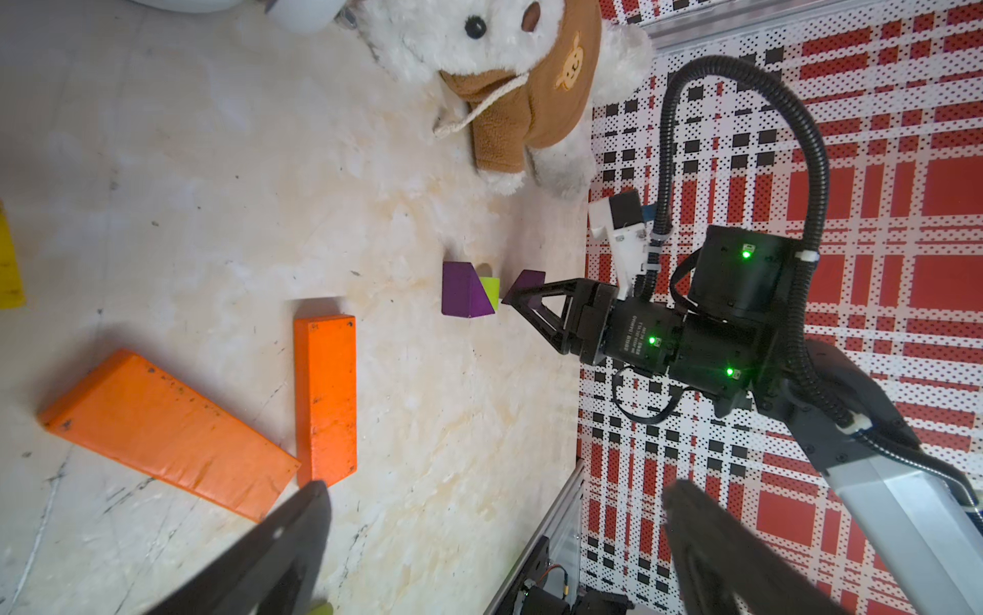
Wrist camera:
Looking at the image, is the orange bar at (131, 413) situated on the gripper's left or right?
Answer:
Left
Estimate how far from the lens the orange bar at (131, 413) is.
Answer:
Approximately 12.4 cm
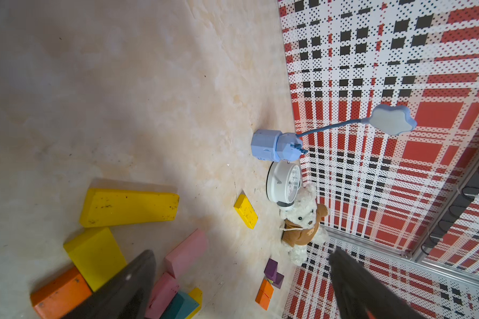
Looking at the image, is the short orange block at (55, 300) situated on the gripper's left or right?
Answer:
Left
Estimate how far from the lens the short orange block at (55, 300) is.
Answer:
Approximately 14.1 cm
